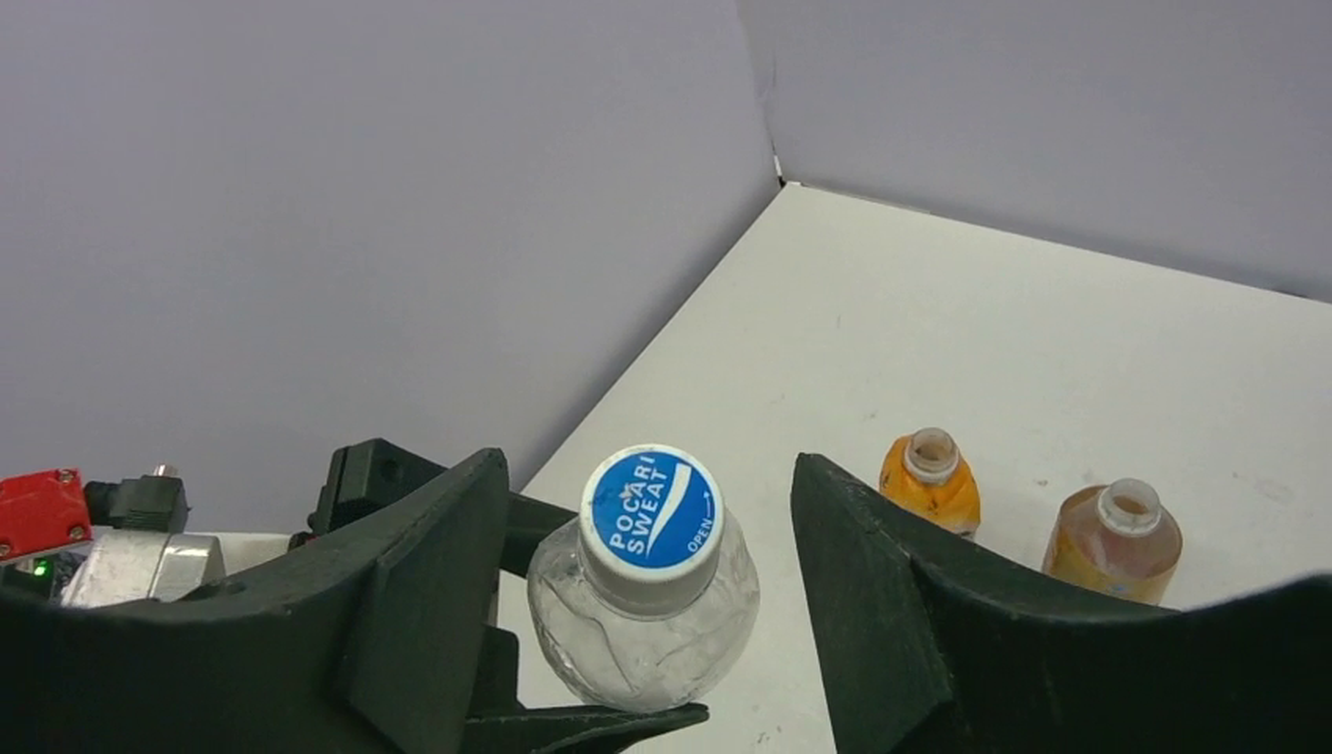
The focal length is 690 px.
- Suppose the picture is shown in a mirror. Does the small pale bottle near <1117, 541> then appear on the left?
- yes
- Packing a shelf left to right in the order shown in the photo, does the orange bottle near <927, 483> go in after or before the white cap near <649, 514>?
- after
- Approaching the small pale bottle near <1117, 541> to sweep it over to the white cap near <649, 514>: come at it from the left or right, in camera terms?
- right
